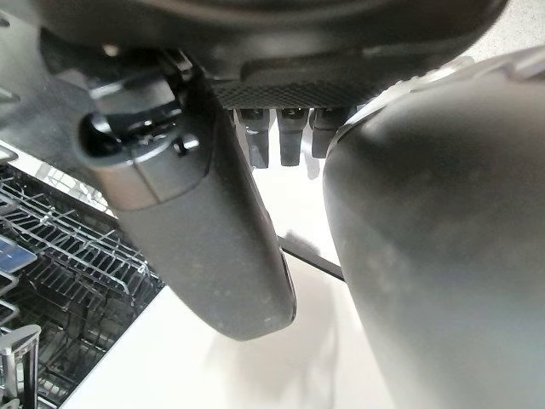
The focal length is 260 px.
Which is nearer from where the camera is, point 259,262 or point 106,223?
point 259,262

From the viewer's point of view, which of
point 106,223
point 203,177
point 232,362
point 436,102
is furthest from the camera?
point 106,223

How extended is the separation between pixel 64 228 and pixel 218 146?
28.92 inches

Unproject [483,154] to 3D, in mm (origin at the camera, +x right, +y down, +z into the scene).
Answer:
(66, -18, 81)

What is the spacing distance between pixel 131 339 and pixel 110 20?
14.53 inches

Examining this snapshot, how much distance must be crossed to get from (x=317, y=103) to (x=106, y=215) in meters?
0.674

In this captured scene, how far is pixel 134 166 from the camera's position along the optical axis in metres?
0.053

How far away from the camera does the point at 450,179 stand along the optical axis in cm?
8.6

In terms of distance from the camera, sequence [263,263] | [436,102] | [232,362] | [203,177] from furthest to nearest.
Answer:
[232,362], [436,102], [263,263], [203,177]

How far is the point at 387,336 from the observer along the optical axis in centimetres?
6.8

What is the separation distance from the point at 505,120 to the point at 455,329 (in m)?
0.068

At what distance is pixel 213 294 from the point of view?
0.079m

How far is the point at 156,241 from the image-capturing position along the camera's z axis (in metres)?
0.065

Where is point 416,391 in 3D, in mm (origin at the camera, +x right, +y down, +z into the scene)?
(35, 42, 61)

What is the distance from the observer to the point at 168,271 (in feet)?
0.236

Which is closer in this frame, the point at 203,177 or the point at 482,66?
the point at 203,177

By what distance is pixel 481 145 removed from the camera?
0.271ft

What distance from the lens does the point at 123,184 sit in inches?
2.15

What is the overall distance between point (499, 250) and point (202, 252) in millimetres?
74

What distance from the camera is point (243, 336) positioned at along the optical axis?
98 millimetres

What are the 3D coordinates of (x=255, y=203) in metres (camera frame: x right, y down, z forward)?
(-0.005, -0.003, 0.072)

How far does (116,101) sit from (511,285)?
92mm

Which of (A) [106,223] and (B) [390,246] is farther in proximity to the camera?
(A) [106,223]
